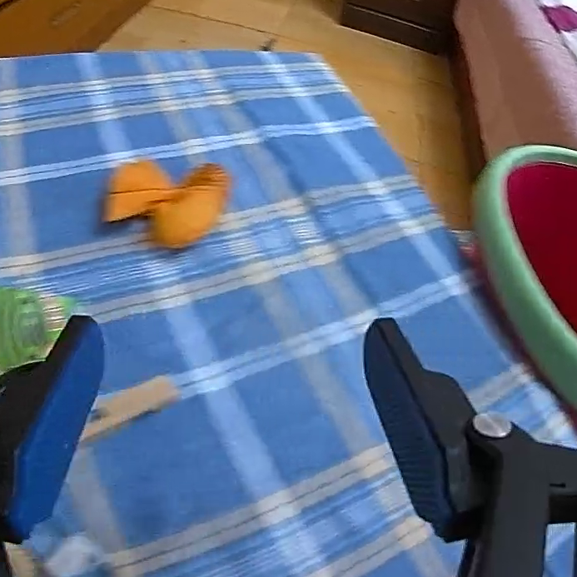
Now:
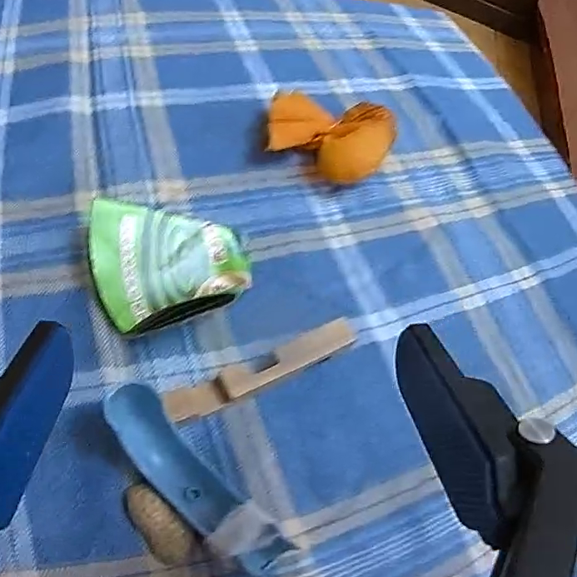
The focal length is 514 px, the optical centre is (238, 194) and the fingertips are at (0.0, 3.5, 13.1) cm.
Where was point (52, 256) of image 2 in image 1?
out of view
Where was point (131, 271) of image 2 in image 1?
out of view
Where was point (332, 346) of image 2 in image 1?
[156, 400]
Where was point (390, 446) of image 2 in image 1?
[214, 489]
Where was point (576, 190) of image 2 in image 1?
[438, 224]
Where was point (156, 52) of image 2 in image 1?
[23, 129]
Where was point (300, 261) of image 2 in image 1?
[135, 323]
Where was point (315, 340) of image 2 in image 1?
[139, 395]
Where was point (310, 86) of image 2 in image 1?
[161, 150]
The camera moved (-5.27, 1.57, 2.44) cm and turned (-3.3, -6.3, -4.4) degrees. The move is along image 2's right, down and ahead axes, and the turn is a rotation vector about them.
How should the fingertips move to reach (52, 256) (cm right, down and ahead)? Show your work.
In image 1: out of view, so can't triangulate
Depth ≈ 19.8 cm
Right of the camera ≈ -7.6 cm
Down from the camera ≈ 2.5 cm
Offset = (right, down, depth) - fingertips = (-7.6, 2.5, 19.8) - (0.0, 3.5, 13.1) = (-7.6, -1.0, 6.7) cm
Is that point where the fingertips would close? no
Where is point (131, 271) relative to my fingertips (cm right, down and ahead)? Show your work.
In image 1: out of view, so can't triangulate
Depth ≈ 18.8 cm
Right of the camera = (x - centre x) · depth / focal length = (131 - 238) · 18.8 / 514 = -3.9 cm
Down from the camera = (y - centre y) · depth / focal length = (271 - 194) · 18.8 / 514 = 2.8 cm
Offset = (right, down, depth) - fingertips = (-3.9, 2.8, 18.8) - (0.0, 3.5, 13.1) = (-3.9, -0.7, 5.7) cm
Is that point where the fingertips would close? no
